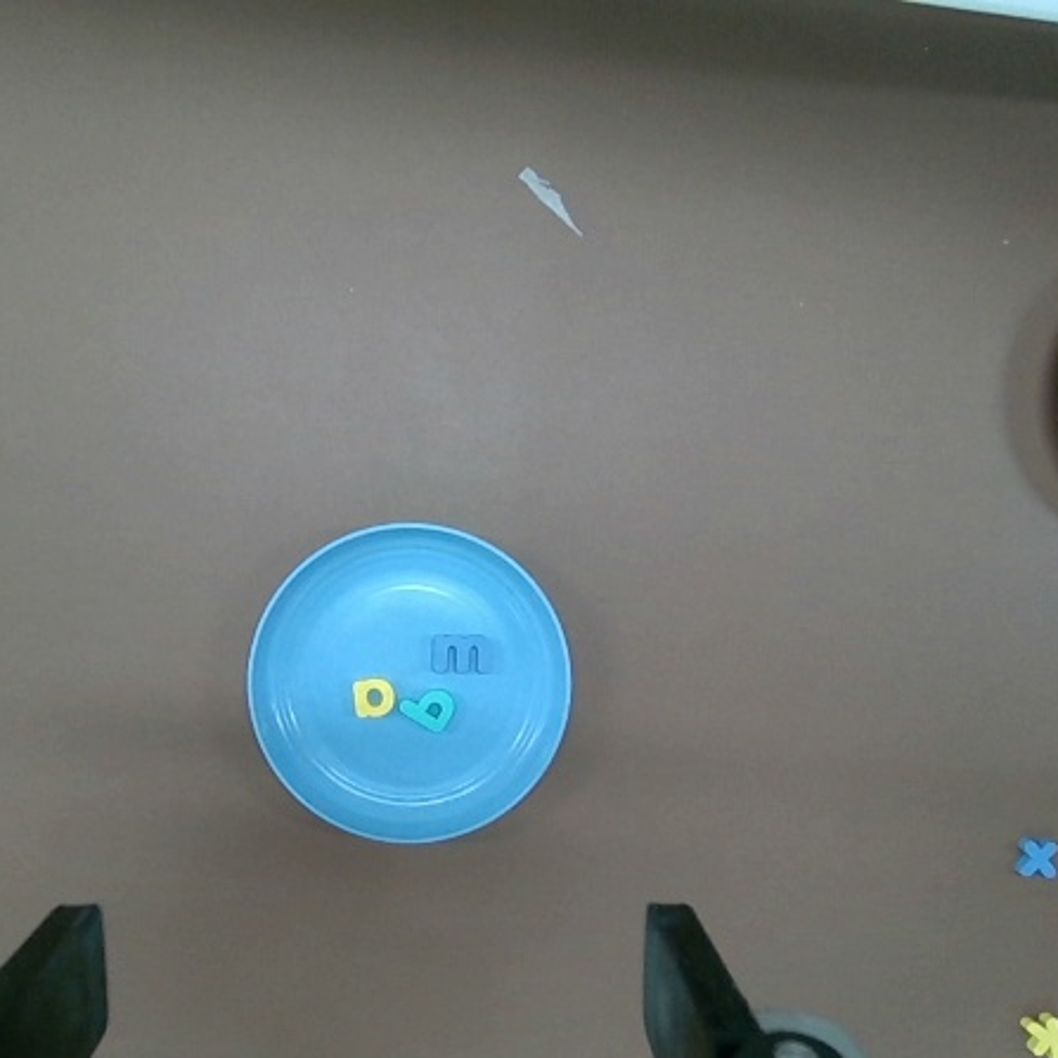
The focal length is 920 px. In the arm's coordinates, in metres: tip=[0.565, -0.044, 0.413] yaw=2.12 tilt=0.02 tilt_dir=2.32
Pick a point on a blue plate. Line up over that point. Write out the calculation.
Blue plate: pixel (410, 656)
Going straight down, the gripper lands at: (405, 623)
Gap right in the picture ≈ 0.003 m
Gap up in the picture ≈ -0.022 m
Picture right, in the arm's axes = (cos(yaw), sin(yaw)) = (cos(2.12), sin(2.12)) = (-0.522, 0.853)
Picture up, in the arm's axes = (-sin(yaw), cos(yaw)) = (-0.853, -0.522)
Move = gap right · picture right + gap up · picture up = 0.003 · (-0.522, 0.853) + (-0.022) · (-0.853, -0.522) = (0.017, 0.014) m
New position = tip + move = (0.565, -0.044) + (0.017, 0.014) = (0.582, -0.030) m
Length of the move = √(0.017² + 0.014²) = 0.022 m
Lined up to begin with (within 0.02 m)? 0.022 ≥ 0.02, so no
